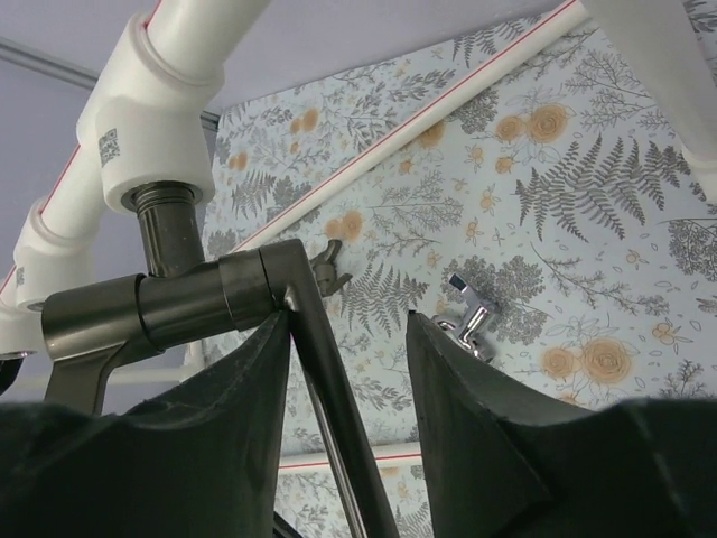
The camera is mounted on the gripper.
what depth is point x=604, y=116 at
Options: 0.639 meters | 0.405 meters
0.405 meters
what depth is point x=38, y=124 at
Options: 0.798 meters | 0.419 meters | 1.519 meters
0.798 meters
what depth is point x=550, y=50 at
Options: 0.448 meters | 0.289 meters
0.448 meters
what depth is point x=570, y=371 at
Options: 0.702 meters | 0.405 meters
0.405 meters
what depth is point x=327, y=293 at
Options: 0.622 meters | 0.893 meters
0.622 meters
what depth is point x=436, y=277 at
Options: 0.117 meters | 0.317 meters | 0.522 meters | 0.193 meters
0.522 meters
